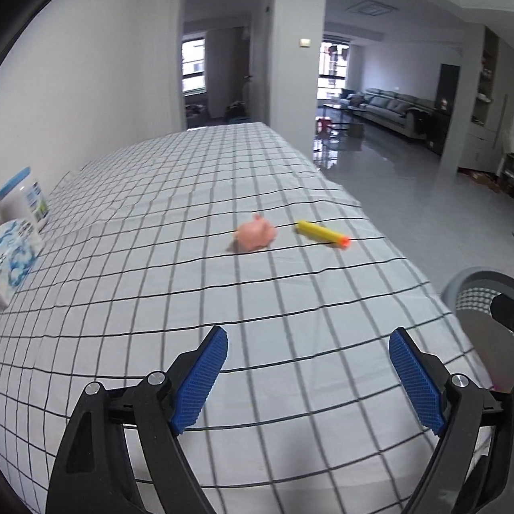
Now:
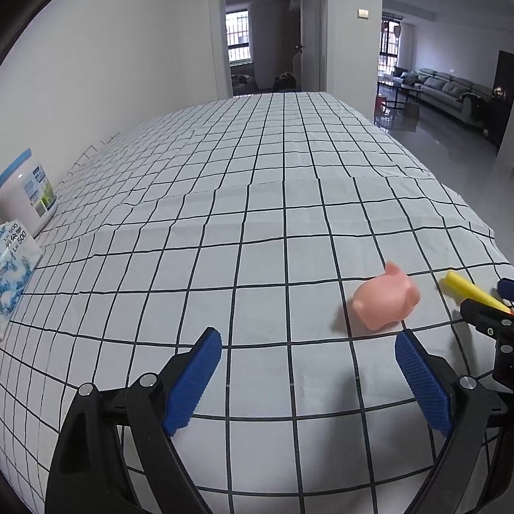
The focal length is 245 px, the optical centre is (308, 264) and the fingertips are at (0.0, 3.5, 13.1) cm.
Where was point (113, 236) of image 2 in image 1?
[105, 225]
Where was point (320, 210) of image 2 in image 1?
[231, 202]
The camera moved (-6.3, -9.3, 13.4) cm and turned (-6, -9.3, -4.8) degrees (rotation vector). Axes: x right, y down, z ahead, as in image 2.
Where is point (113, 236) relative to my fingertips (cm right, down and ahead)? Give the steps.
Match in image 1: (105, 225)
Lens distortion: too large to triangulate
Depth ≈ 21.2 cm
Right of the camera ≈ -22.1 cm
Down from the camera ≈ -3.2 cm
Offset = (right, down, depth) - fingertips = (-22.1, -3.2, 21.2) - (0.0, 3.5, 13.1) = (-22.1, -6.7, 8.1) cm
If I closed now, would that point be between the fingertips? no
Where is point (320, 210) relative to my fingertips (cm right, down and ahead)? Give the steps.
Match in image 1: (231, 202)
Lens distortion: too large to triangulate
Depth ≈ 23.4 cm
Right of the camera ≈ 1.2 cm
Down from the camera ≈ -5.3 cm
Offset = (right, down, depth) - fingertips = (1.2, -5.3, 23.4) - (0.0, 3.5, 13.1) = (1.2, -8.8, 10.3) cm
If I closed now, would that point be between the fingertips? no
